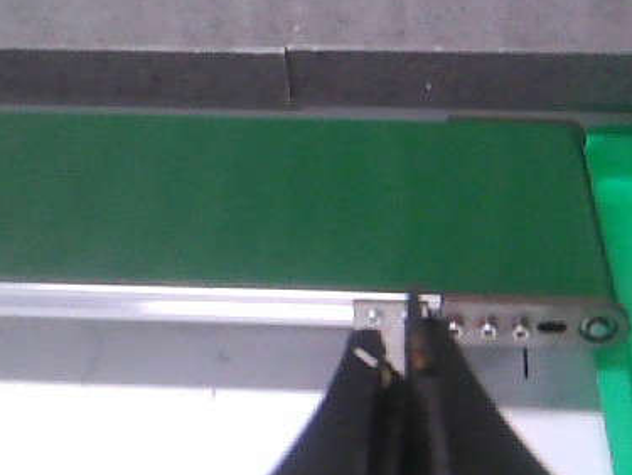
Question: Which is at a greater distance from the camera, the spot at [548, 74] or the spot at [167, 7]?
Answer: spot at [167, 7]

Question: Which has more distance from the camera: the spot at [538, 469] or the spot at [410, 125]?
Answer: spot at [410, 125]

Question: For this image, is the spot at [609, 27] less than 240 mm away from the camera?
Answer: Nope

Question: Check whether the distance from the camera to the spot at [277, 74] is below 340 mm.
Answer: Nope

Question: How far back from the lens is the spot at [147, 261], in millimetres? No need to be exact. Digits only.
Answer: 401

